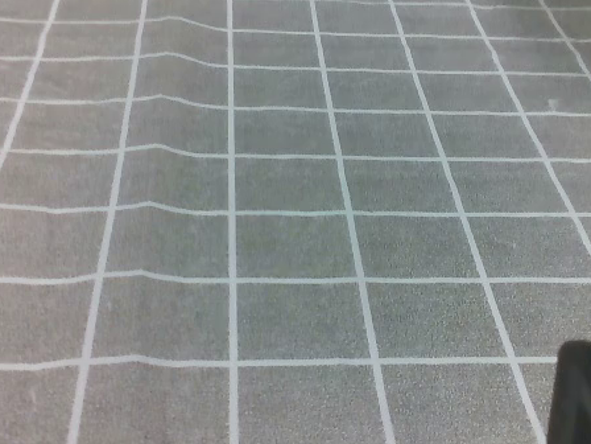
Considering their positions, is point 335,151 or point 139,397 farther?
point 335,151

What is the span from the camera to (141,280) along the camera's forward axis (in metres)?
0.275

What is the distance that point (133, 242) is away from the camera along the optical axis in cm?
28.9

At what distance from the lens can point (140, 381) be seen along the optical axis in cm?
24.2

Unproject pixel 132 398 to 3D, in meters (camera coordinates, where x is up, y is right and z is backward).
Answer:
(-0.052, -0.048, -0.237)

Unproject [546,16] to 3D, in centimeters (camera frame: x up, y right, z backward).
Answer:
(11.3, 13.8, -43.9)

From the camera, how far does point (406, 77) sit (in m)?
0.383

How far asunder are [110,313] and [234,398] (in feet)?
0.177

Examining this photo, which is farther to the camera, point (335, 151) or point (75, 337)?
point (335, 151)

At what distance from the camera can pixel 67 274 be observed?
0.276m

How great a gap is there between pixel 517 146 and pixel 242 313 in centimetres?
15.1

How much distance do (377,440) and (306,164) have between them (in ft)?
0.438

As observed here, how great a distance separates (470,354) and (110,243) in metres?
0.132

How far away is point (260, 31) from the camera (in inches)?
16.31

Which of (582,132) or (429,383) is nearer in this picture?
(429,383)

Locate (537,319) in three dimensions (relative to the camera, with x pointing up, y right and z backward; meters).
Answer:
(-0.032, 0.081, -0.264)

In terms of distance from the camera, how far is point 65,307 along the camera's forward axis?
0.264 m

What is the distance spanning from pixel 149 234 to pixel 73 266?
29 mm

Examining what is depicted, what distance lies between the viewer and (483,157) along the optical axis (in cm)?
33.4

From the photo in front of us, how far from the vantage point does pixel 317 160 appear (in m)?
0.329

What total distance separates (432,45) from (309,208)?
148 mm
